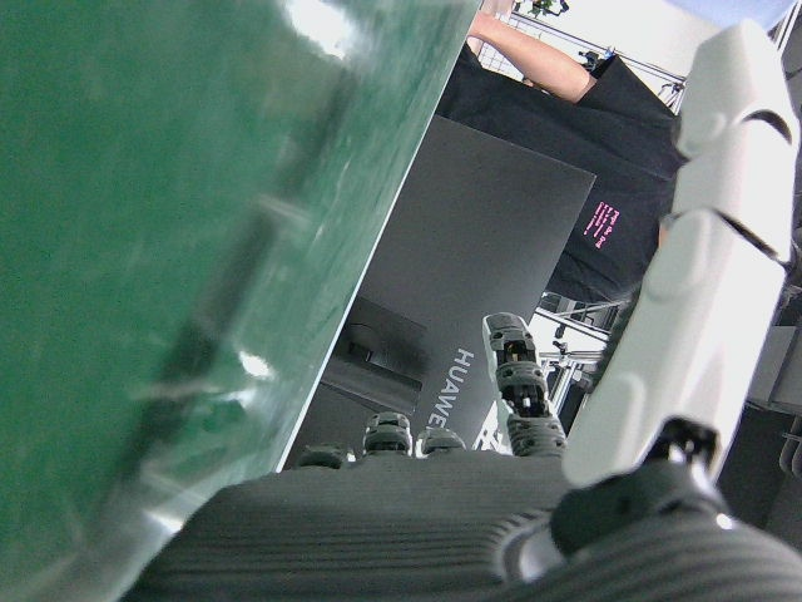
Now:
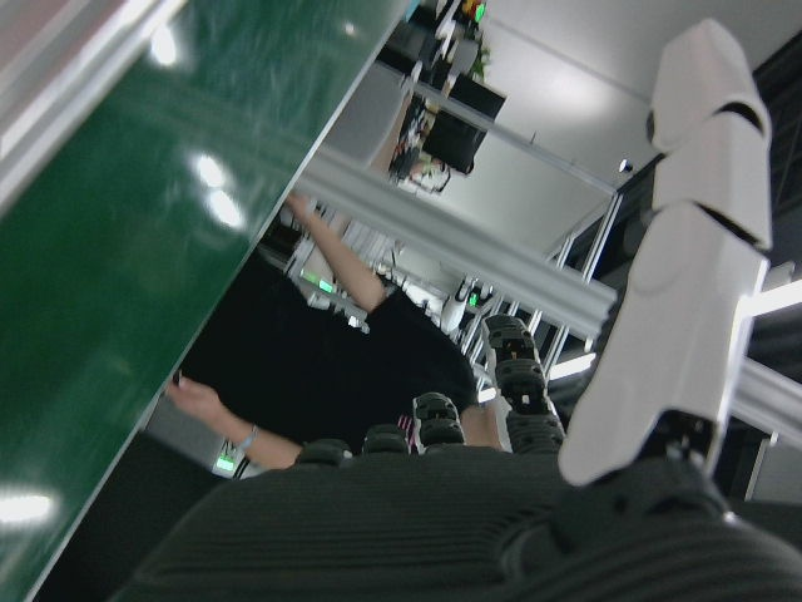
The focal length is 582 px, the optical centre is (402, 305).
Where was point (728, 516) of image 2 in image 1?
on the gripper
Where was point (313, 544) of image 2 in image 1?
on the gripper
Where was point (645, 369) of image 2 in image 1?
on the gripper
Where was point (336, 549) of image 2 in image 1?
on the gripper
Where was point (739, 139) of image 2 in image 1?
moved
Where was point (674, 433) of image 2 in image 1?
on the gripper
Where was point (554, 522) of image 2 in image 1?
on the gripper
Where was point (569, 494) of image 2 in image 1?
on the gripper
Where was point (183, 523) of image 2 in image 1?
on the gripper
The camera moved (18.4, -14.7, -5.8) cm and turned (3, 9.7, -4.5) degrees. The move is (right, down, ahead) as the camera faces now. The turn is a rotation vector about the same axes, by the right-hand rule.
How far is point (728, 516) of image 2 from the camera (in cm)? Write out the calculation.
Same point in image 1: it moves with the camera, so can't triangulate
Depth by eye ≈ 6.5 cm
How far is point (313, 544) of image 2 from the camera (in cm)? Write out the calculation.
Same point in image 1: it moves with the camera, so can't triangulate
Depth by eye ≈ 7.6 cm
